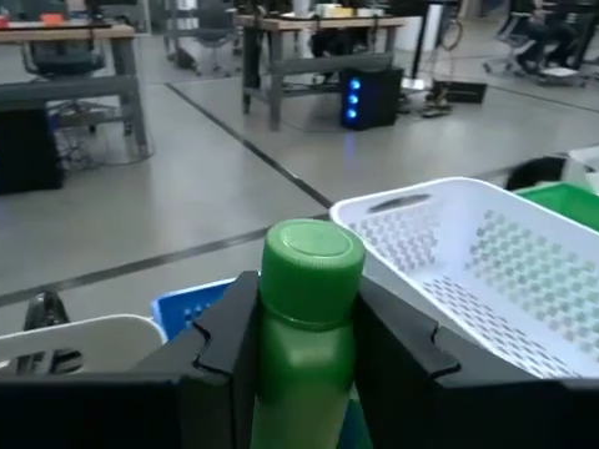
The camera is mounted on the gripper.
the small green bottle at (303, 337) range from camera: 0.087 m
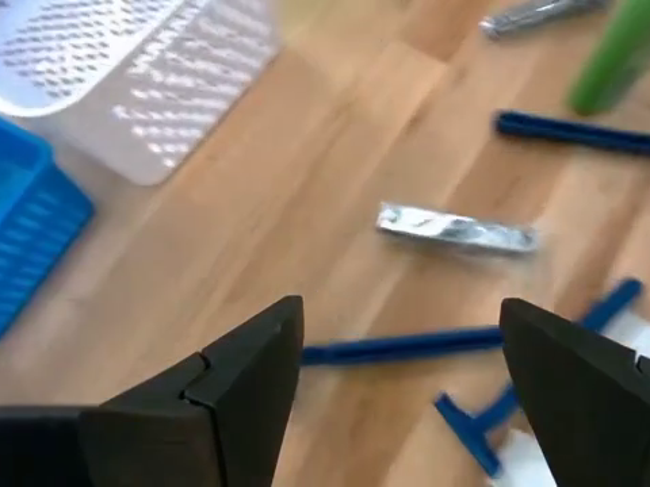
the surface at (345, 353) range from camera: 0.206 m
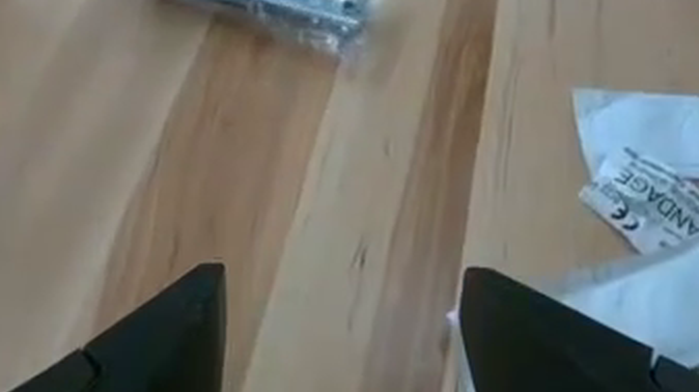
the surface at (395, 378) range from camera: 0.155 m
